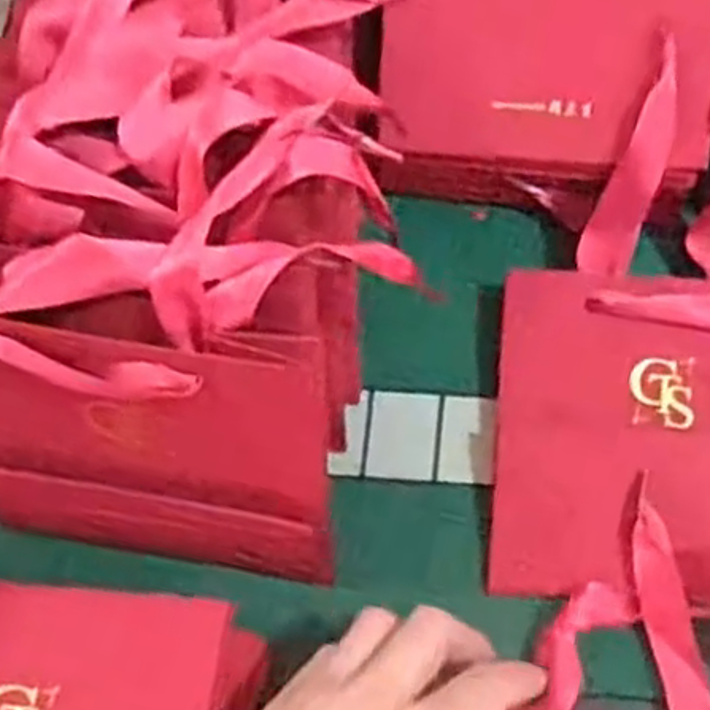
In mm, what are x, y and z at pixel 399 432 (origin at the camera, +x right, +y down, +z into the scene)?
(20, 34, 441)

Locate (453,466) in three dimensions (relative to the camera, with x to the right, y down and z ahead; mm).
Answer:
(42, 48, 431)

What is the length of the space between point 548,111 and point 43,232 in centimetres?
20.9

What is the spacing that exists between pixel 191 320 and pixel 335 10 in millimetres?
160

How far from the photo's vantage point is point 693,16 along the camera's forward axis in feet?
1.339

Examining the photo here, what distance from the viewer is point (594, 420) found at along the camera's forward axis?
16.41 inches

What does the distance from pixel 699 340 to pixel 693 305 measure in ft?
0.051

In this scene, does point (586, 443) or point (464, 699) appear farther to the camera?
point (586, 443)

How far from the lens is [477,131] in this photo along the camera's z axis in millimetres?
433

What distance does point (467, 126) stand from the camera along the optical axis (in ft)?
1.423

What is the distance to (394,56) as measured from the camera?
1.427ft

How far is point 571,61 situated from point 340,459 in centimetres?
19.5

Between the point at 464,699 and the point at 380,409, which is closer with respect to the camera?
the point at 464,699

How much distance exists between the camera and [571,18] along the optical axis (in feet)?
1.382

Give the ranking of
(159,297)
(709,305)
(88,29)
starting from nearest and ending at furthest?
(159,297)
(88,29)
(709,305)

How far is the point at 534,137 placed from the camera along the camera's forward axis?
0.428 metres

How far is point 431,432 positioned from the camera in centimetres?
43.9

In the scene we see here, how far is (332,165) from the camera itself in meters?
0.349

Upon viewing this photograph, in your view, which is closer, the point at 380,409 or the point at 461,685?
the point at 461,685

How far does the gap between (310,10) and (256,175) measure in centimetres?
11.0

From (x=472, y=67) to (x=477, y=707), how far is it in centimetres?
26.1

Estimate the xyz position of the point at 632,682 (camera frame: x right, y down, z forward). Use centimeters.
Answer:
(10.8, 12.8, 37.9)

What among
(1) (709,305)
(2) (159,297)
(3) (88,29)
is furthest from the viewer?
(1) (709,305)
